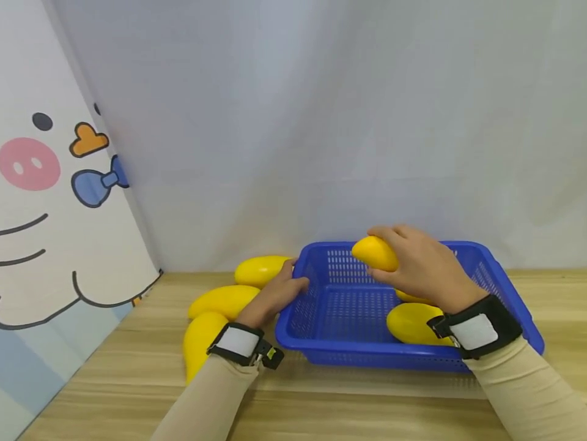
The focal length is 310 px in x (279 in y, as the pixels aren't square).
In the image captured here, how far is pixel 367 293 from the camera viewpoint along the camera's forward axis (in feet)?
2.023

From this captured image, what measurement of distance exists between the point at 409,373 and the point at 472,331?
0.189 m

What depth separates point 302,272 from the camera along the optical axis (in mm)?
571

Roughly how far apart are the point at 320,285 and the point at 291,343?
0.221 meters

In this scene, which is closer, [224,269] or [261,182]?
[261,182]

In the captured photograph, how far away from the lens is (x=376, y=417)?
1.366ft

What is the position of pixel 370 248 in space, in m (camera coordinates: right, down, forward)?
(0.111, 0.045, 0.445)

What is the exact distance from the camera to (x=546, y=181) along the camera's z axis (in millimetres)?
538

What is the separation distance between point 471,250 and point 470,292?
24.6 cm

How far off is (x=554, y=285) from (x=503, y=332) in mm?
371

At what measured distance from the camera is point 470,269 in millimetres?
554

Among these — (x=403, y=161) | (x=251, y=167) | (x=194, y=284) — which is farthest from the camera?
(x=194, y=284)

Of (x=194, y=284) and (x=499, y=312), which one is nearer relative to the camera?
(x=499, y=312)

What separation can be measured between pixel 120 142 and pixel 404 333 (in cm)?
65.8

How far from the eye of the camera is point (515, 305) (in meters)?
0.417

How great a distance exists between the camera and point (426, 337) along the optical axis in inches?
17.19

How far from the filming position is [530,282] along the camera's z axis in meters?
0.573

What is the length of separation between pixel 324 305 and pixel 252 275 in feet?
0.578

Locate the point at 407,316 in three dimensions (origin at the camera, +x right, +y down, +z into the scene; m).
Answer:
(0.175, 0.164, 0.464)

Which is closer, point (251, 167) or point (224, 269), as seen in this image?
point (251, 167)

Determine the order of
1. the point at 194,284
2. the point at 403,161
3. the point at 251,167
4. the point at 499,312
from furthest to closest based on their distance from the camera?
the point at 194,284 → the point at 251,167 → the point at 403,161 → the point at 499,312

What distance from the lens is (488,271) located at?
499 mm

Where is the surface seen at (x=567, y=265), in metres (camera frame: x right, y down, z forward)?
(0.562, 0.102, 0.591)
